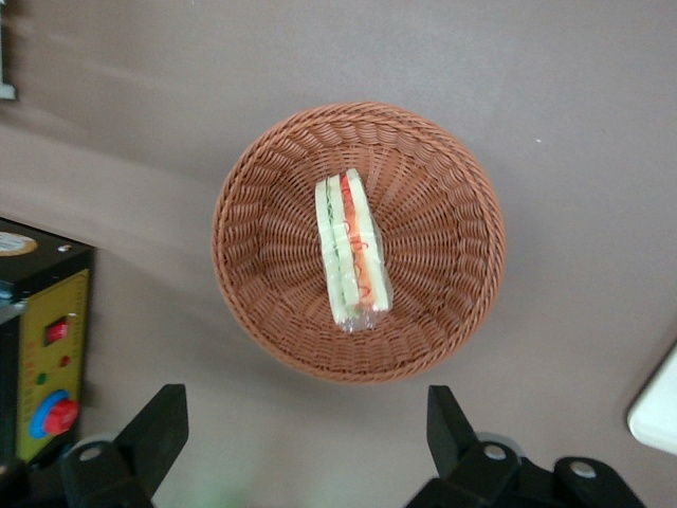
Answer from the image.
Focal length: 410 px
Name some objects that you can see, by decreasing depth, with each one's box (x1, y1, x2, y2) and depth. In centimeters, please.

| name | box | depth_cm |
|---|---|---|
| brown wicker basket | [213, 103, 505, 383] | 42.6 |
| black and yellow control box | [0, 218, 94, 464] | 42.3 |
| wrapped sandwich | [315, 168, 392, 331] | 34.8 |

